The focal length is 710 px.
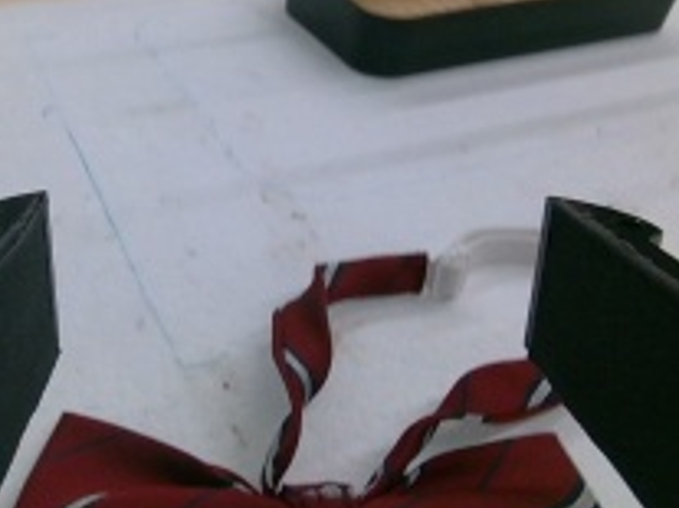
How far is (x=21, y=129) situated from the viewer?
0.262m

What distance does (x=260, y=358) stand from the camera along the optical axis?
0.200 meters

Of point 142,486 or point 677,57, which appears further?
point 677,57

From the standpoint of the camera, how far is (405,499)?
15.9 cm

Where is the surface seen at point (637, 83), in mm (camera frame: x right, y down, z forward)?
(139, -82, 359)

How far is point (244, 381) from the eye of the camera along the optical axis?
0.631 ft

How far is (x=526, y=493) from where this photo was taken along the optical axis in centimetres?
16.9

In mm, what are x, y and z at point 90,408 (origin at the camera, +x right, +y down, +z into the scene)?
(-64, 40, 178)

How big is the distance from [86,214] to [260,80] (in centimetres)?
11.8

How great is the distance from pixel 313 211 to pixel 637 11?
0.241 m

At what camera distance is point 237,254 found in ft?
0.753

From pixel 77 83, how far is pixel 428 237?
0.541 feet

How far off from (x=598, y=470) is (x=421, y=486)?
0.167 feet

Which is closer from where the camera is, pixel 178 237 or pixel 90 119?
pixel 178 237

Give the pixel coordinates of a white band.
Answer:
(483, 260)

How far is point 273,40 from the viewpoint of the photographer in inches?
13.70

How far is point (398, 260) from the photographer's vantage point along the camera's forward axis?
22.3cm

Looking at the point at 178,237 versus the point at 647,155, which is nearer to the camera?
the point at 178,237
